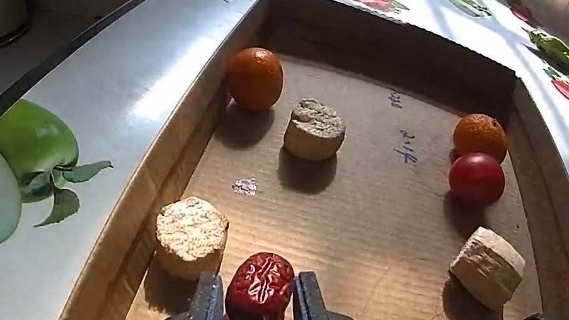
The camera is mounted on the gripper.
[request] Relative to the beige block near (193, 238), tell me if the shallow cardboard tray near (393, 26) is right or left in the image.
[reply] right
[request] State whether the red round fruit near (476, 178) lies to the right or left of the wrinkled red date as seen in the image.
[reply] right
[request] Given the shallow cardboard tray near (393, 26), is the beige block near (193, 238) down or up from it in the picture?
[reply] down
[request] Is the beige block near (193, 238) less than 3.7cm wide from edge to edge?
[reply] yes
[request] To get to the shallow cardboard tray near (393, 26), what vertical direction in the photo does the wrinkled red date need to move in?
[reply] up
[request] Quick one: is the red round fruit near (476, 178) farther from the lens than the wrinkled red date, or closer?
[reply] farther
